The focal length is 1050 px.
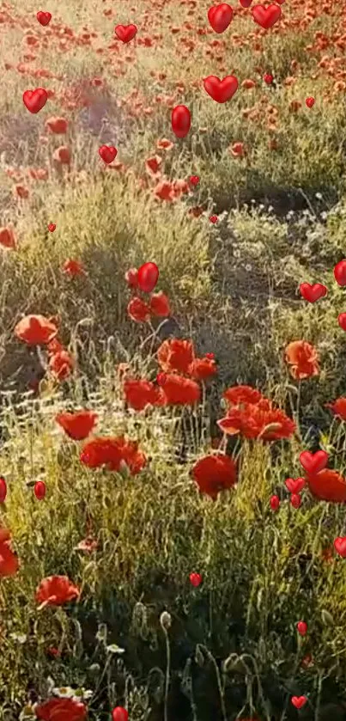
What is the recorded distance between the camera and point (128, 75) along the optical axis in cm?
721

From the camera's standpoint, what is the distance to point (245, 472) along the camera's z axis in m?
2.49

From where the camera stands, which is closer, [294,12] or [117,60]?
[117,60]

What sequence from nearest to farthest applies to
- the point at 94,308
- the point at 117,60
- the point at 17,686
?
the point at 17,686 < the point at 94,308 < the point at 117,60

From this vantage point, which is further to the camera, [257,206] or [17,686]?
[257,206]

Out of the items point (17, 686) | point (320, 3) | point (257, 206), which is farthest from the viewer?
point (320, 3)

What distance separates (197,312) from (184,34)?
4.81 meters

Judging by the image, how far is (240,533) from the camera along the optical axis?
241cm

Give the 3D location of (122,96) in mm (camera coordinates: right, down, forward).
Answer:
(-324, -1685, 6738)

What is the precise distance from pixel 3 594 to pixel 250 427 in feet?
2.09

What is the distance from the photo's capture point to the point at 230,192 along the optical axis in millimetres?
5547

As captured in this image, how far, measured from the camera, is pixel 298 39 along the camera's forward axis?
8.09m

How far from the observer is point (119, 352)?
361 cm

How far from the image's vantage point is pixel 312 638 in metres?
2.26

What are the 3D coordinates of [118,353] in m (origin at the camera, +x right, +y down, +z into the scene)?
(-0.19, -0.02, 3.64)

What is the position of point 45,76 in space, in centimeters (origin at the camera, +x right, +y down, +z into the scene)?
(-72, -159, 591)

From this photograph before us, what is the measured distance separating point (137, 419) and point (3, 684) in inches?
32.6

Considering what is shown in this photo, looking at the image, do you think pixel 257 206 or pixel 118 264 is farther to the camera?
pixel 257 206

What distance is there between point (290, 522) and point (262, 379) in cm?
133

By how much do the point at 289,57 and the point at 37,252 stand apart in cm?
451

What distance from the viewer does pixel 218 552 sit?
2338mm

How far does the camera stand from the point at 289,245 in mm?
5000

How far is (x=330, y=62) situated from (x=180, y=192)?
280 centimetres
